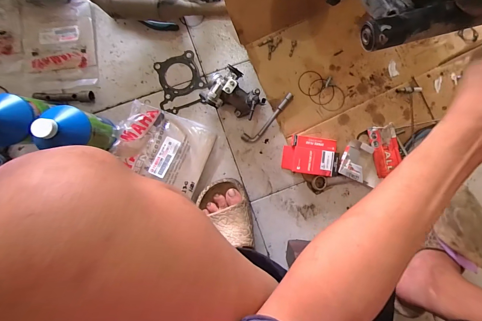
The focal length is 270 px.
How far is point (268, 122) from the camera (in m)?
0.579
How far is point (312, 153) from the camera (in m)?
0.566
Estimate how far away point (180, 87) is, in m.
0.591
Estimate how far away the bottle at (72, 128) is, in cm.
49.2
